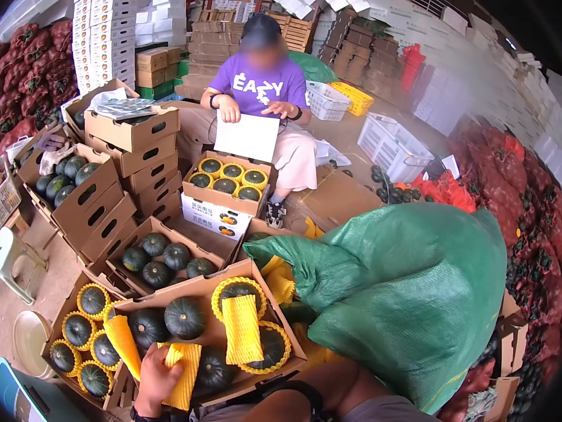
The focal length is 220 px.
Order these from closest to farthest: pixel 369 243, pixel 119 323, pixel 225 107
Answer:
pixel 119 323 → pixel 369 243 → pixel 225 107

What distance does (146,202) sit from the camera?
0.722 metres

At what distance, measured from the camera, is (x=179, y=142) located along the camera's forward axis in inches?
38.95

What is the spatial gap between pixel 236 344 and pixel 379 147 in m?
1.753

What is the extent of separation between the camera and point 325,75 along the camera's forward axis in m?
2.252

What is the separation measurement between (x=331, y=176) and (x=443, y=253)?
1.093 meters

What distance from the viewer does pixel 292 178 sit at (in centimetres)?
96.8

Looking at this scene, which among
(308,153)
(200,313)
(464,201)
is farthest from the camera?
(464,201)

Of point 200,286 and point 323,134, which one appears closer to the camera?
point 200,286

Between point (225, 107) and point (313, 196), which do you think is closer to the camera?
point (225, 107)

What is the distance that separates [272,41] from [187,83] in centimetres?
99.2

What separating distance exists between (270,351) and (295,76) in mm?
1011

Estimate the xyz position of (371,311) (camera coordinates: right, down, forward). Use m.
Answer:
(0.153, 0.167, 0.310)

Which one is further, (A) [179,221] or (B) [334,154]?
(B) [334,154]

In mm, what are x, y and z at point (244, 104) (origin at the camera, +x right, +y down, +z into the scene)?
(-161, -491, 900)

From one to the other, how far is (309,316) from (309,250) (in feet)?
0.650

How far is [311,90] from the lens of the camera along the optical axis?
6.590 feet

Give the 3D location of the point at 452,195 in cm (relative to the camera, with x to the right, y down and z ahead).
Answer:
(159.2, -13.7, 152.5)

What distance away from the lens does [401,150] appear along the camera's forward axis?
1.431 metres

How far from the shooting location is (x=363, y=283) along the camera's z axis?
46.8cm

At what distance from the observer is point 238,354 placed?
0.350 meters

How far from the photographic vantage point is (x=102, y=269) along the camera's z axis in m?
0.523

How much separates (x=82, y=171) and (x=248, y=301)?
1.953 ft
